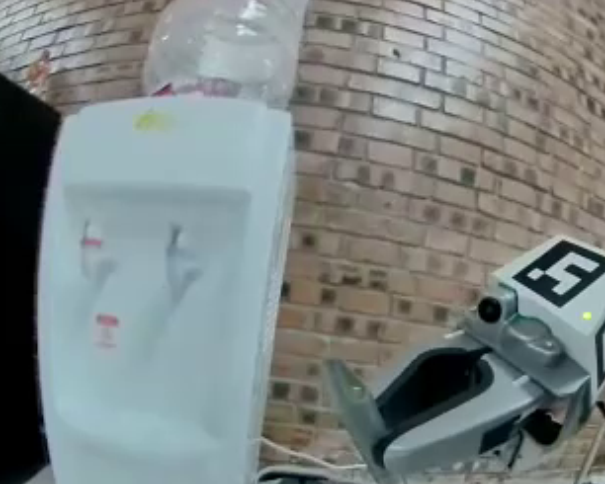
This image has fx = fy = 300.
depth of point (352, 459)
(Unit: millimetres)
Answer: 626 millimetres, roughly.
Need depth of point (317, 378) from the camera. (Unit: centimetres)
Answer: 65.4 centimetres.
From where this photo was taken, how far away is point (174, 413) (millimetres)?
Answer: It's 288 millimetres away.
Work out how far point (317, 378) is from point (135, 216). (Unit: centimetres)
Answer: They're about 54.0 centimetres apart.
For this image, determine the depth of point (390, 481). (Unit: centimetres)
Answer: 12.5 centimetres.
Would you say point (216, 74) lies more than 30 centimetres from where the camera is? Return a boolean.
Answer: True
